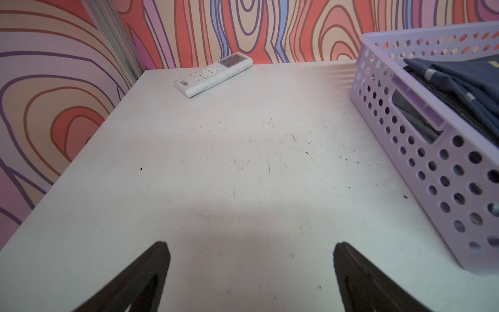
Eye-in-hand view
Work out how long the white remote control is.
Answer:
15.6 cm
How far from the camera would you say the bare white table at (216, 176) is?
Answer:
21.3 cm
